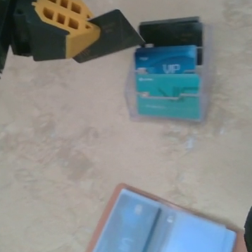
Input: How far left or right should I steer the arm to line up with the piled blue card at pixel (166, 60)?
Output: 6.9cm to the right.
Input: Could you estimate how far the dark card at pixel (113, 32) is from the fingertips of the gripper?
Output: ~20.7cm.
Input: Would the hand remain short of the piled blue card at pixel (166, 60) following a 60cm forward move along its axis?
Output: No.
